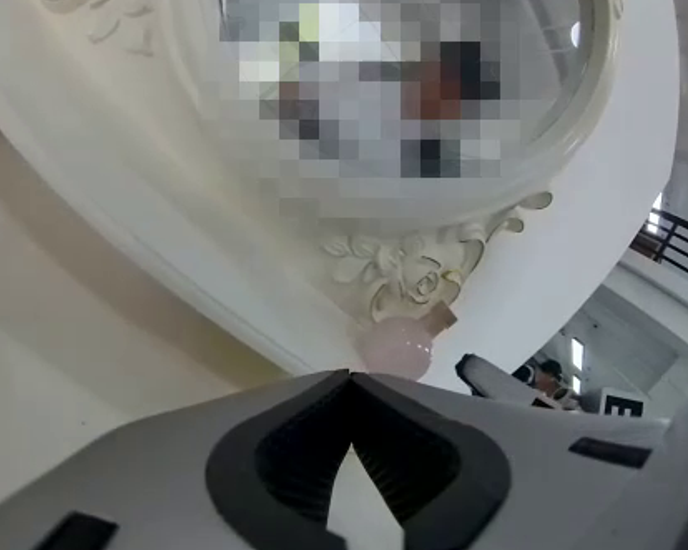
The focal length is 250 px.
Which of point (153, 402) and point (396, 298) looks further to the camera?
point (396, 298)

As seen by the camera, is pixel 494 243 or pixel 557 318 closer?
pixel 494 243

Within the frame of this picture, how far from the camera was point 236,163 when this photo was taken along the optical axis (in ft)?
0.65

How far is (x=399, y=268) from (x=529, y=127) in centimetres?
26.2

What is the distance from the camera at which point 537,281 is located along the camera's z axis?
0.42 meters

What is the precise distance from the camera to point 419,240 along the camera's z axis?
27.9 cm

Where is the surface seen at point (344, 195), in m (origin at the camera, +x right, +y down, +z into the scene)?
(0.000, -0.074, 0.224)

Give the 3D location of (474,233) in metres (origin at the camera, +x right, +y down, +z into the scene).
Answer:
(0.162, -0.049, 0.284)

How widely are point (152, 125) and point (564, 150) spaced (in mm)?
476

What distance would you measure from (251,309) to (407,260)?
18.7 cm

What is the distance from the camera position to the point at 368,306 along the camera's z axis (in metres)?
0.31

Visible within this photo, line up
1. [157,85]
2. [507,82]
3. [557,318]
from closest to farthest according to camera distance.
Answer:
[157,85] → [507,82] → [557,318]

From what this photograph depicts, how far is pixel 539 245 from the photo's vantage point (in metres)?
0.35

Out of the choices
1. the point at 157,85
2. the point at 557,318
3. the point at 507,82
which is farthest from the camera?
the point at 557,318

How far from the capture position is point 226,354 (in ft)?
0.76

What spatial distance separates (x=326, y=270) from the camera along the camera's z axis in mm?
278

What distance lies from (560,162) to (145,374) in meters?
0.51

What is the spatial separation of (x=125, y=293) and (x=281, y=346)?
143 mm

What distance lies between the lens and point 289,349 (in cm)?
17.4

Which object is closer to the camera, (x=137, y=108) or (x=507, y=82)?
(x=137, y=108)

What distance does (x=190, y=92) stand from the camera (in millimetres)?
154

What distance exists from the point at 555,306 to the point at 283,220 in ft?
2.24

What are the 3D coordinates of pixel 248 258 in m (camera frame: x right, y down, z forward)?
(-0.087, -0.014, 0.220)
